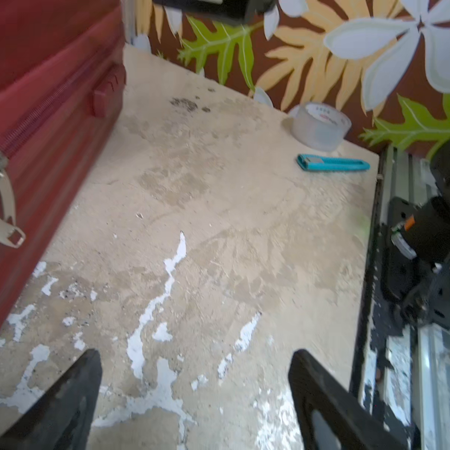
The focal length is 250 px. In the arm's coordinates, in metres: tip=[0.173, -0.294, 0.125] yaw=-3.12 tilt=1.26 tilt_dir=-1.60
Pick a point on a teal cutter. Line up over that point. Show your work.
Teal cutter: pixel (332, 163)
Where the gripper would land: (168, 423)
Offset right in the image ~ 0.253 m
Offset up in the image ~ 0.340 m
Image right, in the arm's axes = (cos(yaw), sin(yaw)) = (cos(-3.12), sin(-3.12)) = (-1.000, -0.022)
Image up, in the arm's axes = (-sin(yaw), cos(yaw)) = (0.022, -1.000)
Move = offset right * image right + offset up * image up = 0.253 * (-1.000, -0.022) + 0.340 * (0.022, -1.000) = (-0.246, -0.346) m
Target = tip + move = (0.173, -0.294) + (-0.246, -0.346) = (-0.073, -0.640) m
Distance to move = sqrt((-0.246)**2 + (-0.346)**2) = 0.425 m
Lined up already (within 0.02 m)? 0.425 >= 0.02, so no
